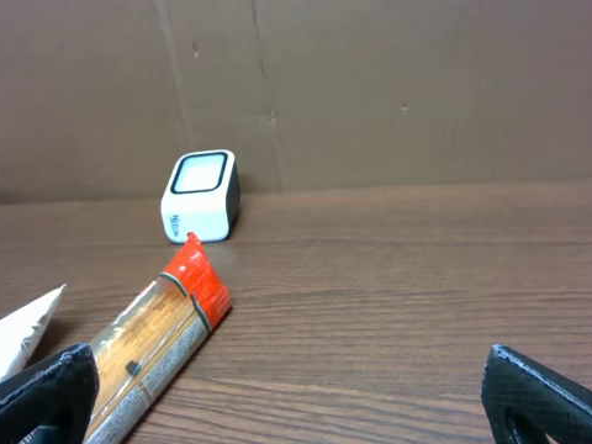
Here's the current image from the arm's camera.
Input: Find the distance between the spot at pixel (147, 347) and the camera.
a. 11.7 inches b. 6.0 inches c. 3.0 inches
Output: a. 11.7 inches
Input: distance camera the spot at pixel (285, 307)
a. 9.2 inches b. 15.6 inches
Output: b. 15.6 inches
Input: Tell me the distance from the camera to the spot at pixel (310, 328).
a. 21.7 inches b. 14.4 inches c. 9.5 inches
Output: b. 14.4 inches
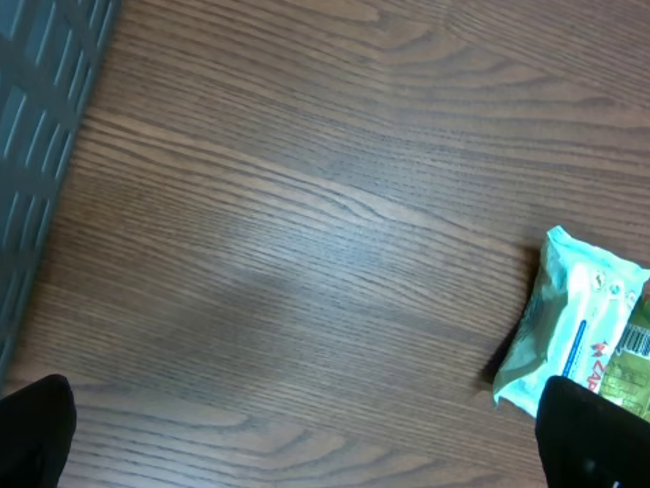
Input: Find the distance between the spot at pixel (32, 253) and the camera.
a. 8.5 inches b. 15.1 inches c. 48.2 inches d. 27.0 inches
Output: a. 8.5 inches
Input: distance camera the spot at pixel (332, 84)
a. 2.4 inches b. 5.3 inches c. 11.8 inches
Output: c. 11.8 inches
Input: Tell me the distance from the camera to the spot at pixel (171, 336).
a. 7.7 inches b. 15.4 inches c. 10.9 inches d. 21.9 inches
Output: c. 10.9 inches
